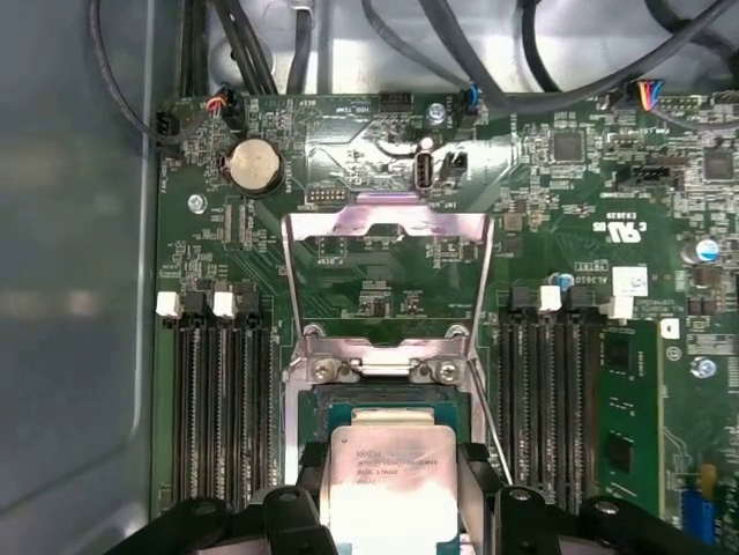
Input: How much further away from here is the spot at pixel (233,57) than the spot at pixel (90,252), in m? Number only.
Output: 0.052
Input: Is the spot at pixel (267,50) nearer than 0.4 m to the camera or not? Reply YES or NO.
Output: YES
Input: Depth check: is the spot at pixel (259,38) in front of the spot at pixel (111,170) from the camera's point of view? Reply YES or NO.
Output: NO
Input: Need depth of the spot at pixel (567,235) from the camera. Measure in m. Number only.
Output: 0.176
